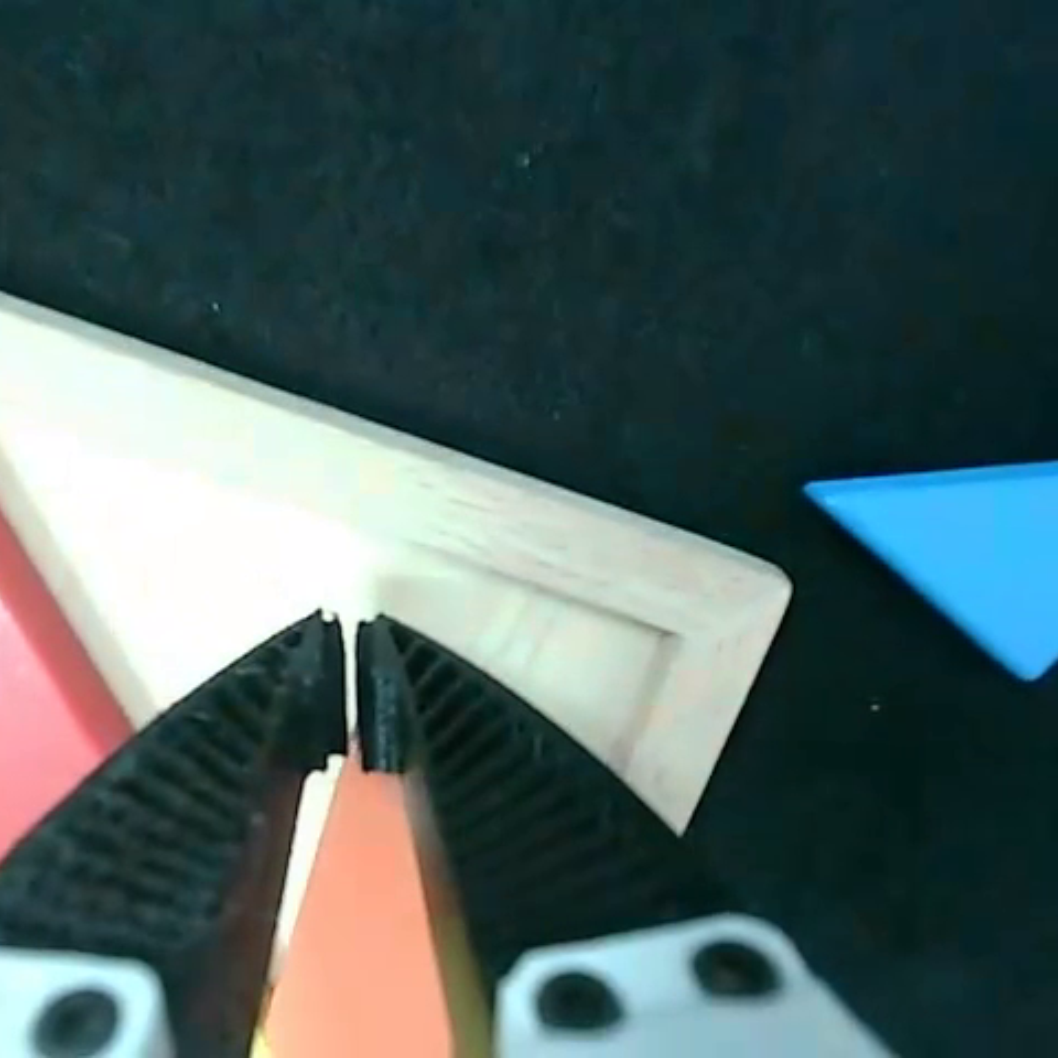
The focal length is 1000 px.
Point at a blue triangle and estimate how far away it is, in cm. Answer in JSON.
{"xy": [992, 552], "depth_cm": 11.5}
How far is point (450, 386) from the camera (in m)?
0.122
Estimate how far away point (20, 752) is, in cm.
13.6
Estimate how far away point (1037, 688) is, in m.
0.126
